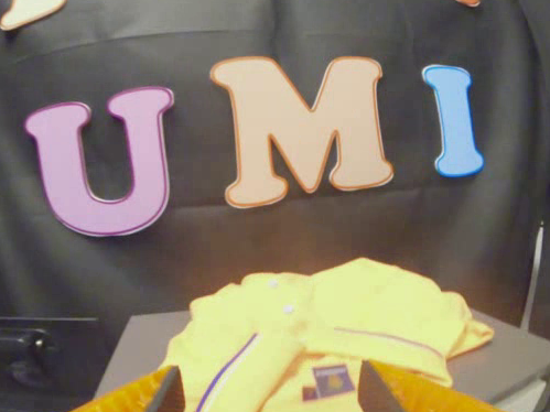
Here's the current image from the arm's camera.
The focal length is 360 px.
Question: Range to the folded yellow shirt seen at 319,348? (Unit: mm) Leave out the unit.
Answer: 260

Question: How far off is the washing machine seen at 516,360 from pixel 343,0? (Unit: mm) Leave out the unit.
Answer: 822

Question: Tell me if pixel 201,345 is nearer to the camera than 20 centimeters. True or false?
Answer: False

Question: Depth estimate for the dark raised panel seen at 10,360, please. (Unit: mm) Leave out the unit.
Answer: 390

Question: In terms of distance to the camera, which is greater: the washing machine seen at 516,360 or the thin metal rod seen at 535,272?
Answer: thin metal rod

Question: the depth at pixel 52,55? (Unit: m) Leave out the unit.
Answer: 0.565

